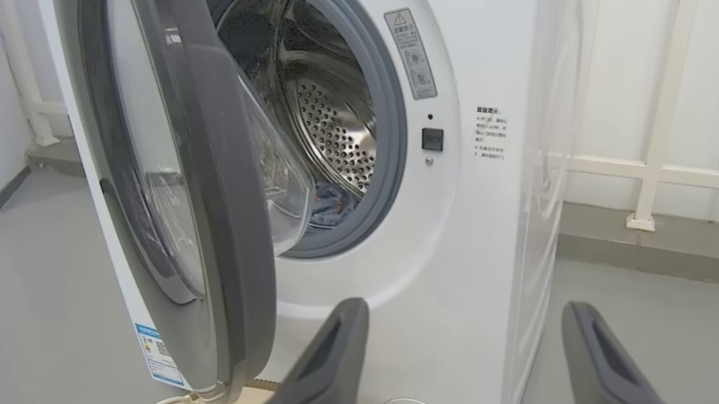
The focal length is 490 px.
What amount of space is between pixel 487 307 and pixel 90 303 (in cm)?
94.3

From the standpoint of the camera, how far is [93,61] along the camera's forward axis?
0.58m

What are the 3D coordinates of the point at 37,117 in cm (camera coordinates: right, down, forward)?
(-97.5, -25.7, 170.2)

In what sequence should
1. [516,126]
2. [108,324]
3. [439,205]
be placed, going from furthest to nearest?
[108,324] > [439,205] > [516,126]

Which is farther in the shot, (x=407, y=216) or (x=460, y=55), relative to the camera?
(x=407, y=216)

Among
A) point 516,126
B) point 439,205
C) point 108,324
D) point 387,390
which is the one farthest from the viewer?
point 108,324

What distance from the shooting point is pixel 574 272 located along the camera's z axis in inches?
45.62

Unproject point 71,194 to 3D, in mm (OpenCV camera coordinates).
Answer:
(-867, -20, 1672)

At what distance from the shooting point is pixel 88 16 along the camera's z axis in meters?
0.55

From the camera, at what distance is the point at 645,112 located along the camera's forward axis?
113.7cm

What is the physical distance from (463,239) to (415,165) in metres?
0.09

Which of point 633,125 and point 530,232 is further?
point 633,125

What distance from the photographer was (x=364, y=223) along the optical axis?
1.821 feet

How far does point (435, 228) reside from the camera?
50.8 cm

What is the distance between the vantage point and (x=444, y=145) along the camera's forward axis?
1.564ft

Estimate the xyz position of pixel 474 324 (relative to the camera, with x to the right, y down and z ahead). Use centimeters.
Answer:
(12.3, 13.2, 51.2)

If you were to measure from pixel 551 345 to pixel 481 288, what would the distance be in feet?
1.59

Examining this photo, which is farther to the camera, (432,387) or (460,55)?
(432,387)

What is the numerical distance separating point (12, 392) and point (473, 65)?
91.2 centimetres

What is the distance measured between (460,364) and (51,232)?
129.1cm

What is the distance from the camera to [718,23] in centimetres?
101.8

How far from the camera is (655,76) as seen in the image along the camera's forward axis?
1.10 metres

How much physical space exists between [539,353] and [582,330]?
85.7cm
